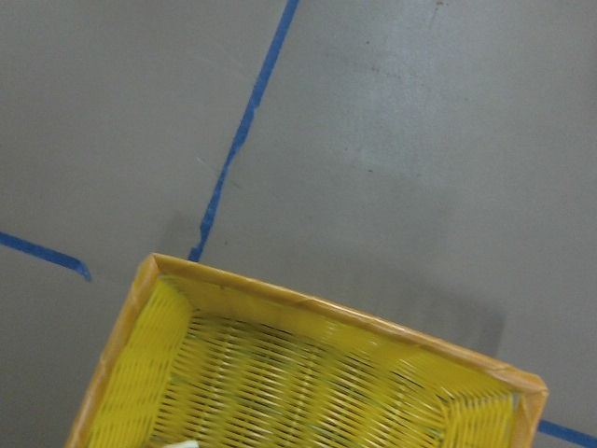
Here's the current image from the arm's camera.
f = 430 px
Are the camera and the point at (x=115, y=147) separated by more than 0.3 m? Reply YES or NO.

YES.

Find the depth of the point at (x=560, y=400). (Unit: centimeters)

I'd estimate 36.0 cm.

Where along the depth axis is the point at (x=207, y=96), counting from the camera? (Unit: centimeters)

It's 37.9 cm away.

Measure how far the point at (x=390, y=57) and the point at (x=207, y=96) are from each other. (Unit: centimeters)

Roughly 16.6 cm in a straight line.

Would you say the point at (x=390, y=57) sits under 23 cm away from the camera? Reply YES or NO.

NO.

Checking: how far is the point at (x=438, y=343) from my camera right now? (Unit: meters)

Roughly 0.271 m from the viewpoint.

